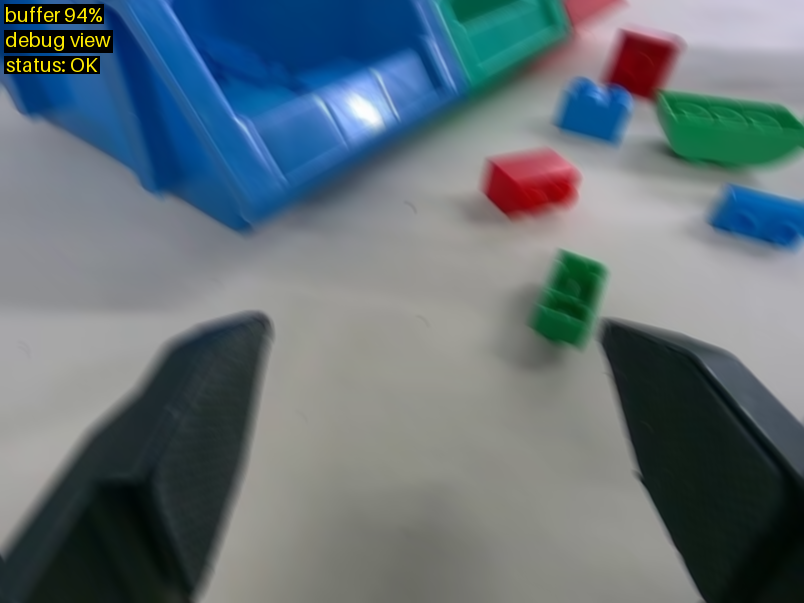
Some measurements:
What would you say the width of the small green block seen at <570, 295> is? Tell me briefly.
I'd say 1.7 cm.

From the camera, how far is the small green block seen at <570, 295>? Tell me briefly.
The depth is 15.8 cm.

